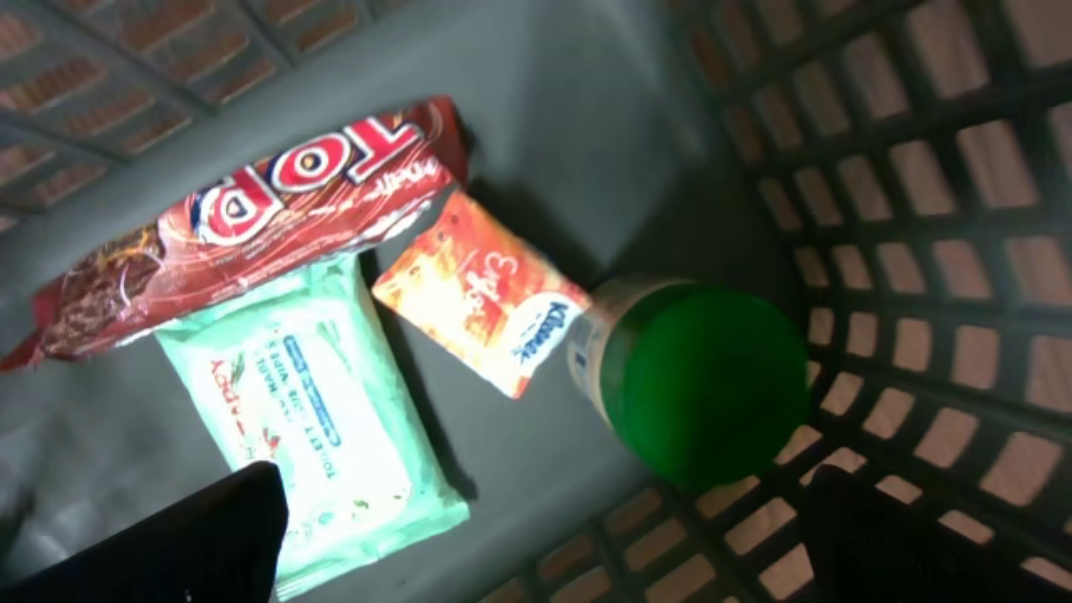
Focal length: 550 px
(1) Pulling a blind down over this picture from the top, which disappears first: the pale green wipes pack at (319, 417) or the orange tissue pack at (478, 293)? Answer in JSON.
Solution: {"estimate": "the orange tissue pack"}
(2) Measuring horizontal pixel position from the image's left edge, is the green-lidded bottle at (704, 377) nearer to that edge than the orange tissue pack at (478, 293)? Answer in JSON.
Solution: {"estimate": "no"}
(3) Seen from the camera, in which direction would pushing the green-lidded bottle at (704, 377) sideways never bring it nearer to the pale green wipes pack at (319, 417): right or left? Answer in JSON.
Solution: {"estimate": "right"}
